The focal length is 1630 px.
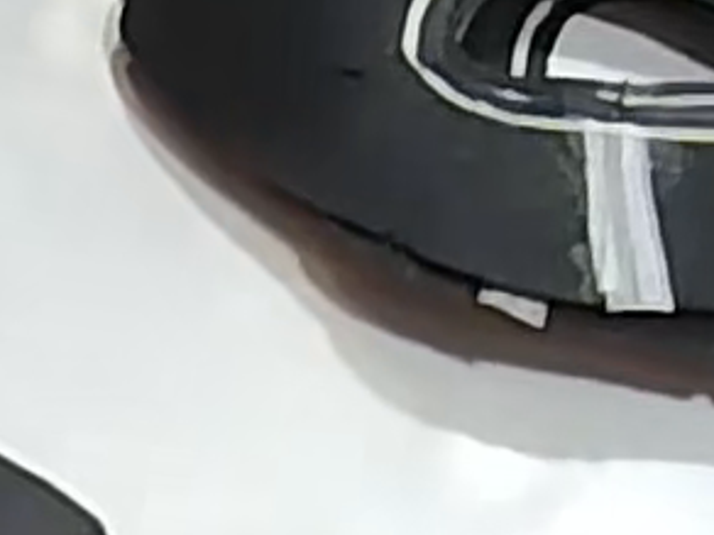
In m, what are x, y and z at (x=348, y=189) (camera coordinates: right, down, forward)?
(-0.002, -0.018, 0.368)

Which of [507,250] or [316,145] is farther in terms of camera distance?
[316,145]

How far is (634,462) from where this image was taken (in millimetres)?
339

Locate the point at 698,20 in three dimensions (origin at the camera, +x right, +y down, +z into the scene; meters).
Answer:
(0.088, -0.064, 0.417)

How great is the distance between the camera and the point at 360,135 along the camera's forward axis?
1.252 feet

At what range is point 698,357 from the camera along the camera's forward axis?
0.34 meters

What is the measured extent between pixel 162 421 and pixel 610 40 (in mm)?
166

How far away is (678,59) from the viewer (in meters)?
0.42

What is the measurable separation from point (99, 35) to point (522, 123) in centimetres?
11.9

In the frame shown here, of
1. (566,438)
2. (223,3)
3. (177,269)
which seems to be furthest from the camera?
(223,3)

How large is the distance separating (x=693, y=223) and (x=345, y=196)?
7.7cm

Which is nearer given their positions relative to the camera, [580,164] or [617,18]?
[580,164]

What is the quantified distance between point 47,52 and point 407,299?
0.422ft

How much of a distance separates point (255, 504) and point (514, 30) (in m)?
0.16

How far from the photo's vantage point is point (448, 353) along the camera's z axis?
14.13 inches

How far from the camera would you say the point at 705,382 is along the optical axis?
34.5 cm

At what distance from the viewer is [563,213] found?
0.35 meters

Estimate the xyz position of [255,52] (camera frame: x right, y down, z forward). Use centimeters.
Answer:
(-2.5, -5.3, 41.0)

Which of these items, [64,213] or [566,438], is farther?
[64,213]

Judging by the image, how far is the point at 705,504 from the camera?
33.1 cm

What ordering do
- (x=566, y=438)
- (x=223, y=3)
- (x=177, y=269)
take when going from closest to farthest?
(x=566, y=438), (x=177, y=269), (x=223, y=3)

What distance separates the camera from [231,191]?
389 mm

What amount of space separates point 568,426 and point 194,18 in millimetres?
152
